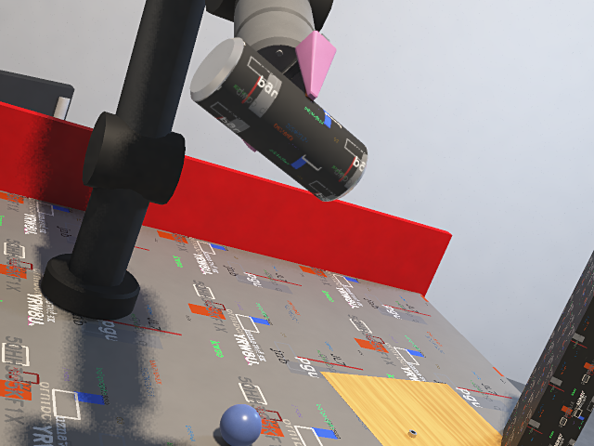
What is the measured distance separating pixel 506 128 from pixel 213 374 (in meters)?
2.74

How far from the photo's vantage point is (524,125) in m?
3.43

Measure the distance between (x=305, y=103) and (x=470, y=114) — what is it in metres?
2.97

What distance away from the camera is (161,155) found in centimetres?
93.1

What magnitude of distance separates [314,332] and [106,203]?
1.285ft

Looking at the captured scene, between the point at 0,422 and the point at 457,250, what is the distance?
9.928 feet

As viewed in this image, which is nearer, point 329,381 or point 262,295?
point 329,381

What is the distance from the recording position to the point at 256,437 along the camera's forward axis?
0.81 metres

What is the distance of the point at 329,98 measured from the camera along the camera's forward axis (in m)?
3.39

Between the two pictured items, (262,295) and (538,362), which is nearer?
(538,362)

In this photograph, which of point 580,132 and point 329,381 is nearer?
point 329,381

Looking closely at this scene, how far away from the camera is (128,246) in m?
0.97

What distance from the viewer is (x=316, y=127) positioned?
560 millimetres

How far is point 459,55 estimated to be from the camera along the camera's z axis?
10.985 feet

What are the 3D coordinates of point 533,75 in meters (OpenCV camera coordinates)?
(0.991, -0.617, 3.372)

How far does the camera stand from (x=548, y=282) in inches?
142.42

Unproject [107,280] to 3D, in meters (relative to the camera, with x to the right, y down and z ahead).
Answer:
(-0.230, 0.069, 0.972)
